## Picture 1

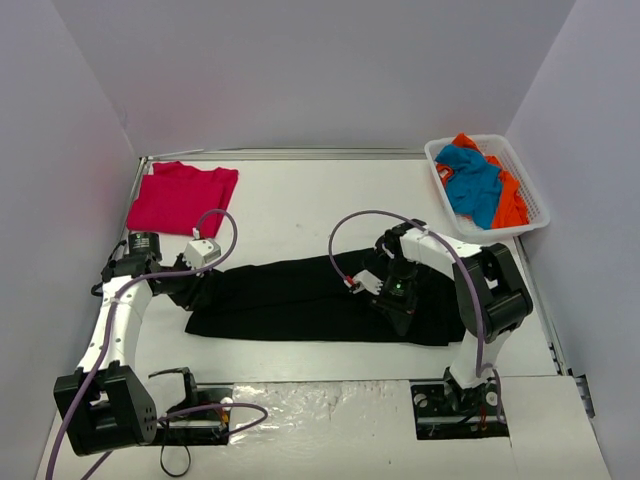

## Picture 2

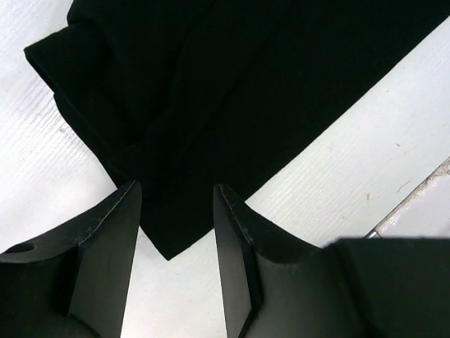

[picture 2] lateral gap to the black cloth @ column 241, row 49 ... right 1.6 inches
